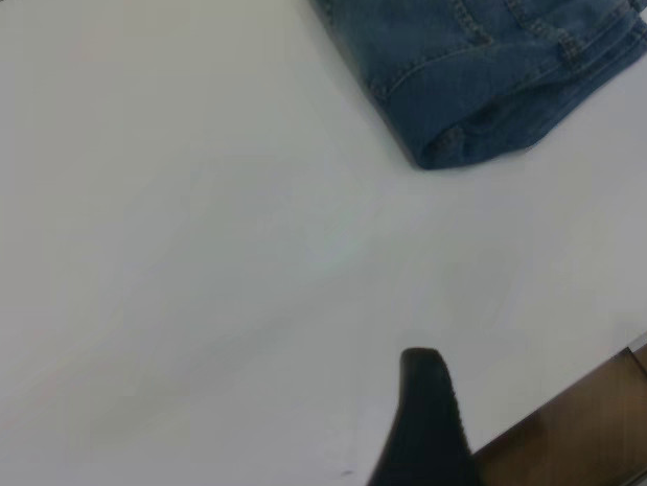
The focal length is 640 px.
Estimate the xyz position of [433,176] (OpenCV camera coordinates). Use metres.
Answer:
(0.091, -0.056, 0.533)

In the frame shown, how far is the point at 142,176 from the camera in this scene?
540mm

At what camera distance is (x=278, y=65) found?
583mm

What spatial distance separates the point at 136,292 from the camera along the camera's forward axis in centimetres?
49.7

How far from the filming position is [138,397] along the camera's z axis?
1.521ft

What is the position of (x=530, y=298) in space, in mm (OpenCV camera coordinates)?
(159, 43, 490)

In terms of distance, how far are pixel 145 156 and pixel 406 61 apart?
234 mm

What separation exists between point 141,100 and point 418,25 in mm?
250

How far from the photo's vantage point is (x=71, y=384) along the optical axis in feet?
1.541

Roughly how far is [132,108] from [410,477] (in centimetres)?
53.9

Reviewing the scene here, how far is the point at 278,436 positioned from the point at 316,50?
1.123ft

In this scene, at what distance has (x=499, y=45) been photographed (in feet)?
1.726

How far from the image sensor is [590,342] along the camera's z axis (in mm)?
478

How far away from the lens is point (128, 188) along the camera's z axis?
21.08 inches

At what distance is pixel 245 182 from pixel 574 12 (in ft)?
0.996

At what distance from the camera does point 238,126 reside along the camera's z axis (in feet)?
1.828

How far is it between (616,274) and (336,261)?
21.8 cm

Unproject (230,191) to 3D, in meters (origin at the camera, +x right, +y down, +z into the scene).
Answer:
(-0.077, -0.043, 0.532)
